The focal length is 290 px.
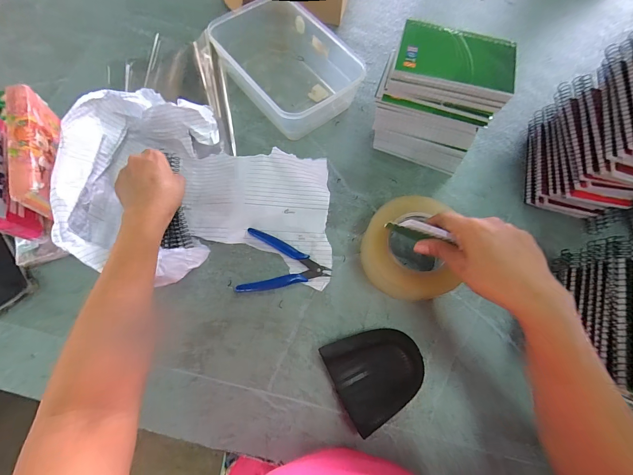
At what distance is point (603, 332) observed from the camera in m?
0.30

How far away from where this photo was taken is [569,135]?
39.7 centimetres

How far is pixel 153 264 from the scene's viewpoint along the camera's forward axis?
31.2 centimetres

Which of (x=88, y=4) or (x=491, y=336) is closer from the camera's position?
(x=491, y=336)

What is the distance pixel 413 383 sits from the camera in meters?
0.34

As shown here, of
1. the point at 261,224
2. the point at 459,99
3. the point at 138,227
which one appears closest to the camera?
the point at 138,227

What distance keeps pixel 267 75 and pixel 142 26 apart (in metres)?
0.29

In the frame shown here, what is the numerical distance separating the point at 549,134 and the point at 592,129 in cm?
6.9

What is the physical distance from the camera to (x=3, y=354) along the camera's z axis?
1.158ft

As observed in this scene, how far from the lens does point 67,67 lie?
0.52m

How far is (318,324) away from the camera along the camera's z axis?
37.4cm

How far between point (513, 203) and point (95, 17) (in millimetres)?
843

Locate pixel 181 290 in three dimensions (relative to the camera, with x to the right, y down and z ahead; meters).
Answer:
(-0.174, 0.068, 0.379)

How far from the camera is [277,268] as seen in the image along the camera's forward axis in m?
0.40

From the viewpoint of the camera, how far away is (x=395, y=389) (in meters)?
0.34

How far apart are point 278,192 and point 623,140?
40.4 cm

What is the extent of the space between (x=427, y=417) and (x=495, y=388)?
0.300 ft

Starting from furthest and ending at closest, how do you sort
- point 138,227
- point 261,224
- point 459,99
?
point 261,224 → point 459,99 → point 138,227

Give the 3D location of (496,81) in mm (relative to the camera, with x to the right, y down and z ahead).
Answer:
(197, -170, 322)

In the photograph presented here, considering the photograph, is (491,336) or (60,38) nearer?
(491,336)

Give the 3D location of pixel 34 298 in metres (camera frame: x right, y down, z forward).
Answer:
(-0.357, 0.078, 0.372)

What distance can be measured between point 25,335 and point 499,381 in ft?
1.91

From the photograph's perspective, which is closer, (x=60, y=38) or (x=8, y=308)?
(x=8, y=308)
